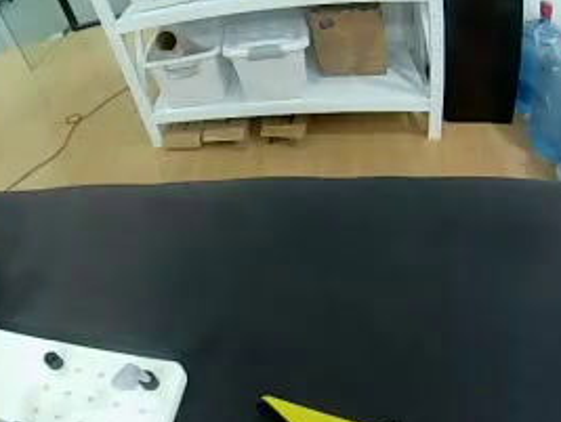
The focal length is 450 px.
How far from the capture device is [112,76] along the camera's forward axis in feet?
7.92

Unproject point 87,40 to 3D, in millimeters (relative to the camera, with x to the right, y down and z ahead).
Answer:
(-1368, -1339, 2990)

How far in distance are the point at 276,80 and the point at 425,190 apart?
50.31 inches

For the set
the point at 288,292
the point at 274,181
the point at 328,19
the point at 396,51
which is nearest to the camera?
the point at 288,292

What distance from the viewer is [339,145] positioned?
5.501 ft

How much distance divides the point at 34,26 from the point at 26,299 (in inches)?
147.32

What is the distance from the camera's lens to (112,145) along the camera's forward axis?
1886mm

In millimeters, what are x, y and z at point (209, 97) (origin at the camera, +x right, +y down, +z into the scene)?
(-256, -436, 1664)

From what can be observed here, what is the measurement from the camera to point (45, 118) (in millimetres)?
2200

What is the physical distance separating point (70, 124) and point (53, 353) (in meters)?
2.10

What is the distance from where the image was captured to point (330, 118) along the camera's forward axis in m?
1.80

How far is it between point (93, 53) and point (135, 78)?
57.92 inches

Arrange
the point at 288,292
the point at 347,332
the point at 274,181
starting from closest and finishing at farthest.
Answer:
the point at 347,332 → the point at 288,292 → the point at 274,181

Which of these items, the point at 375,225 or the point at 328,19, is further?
the point at 328,19

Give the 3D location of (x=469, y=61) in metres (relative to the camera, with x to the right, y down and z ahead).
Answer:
(0.755, -0.543, 1.505)

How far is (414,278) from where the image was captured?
1.080 ft

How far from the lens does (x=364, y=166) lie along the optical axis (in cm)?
157.4

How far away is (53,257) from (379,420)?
1.051 feet

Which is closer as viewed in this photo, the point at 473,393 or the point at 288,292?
the point at 473,393

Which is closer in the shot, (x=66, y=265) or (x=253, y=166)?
(x=66, y=265)

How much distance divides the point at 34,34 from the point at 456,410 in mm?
4005

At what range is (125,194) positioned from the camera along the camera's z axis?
43.1cm

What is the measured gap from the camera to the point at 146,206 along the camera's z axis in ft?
1.36
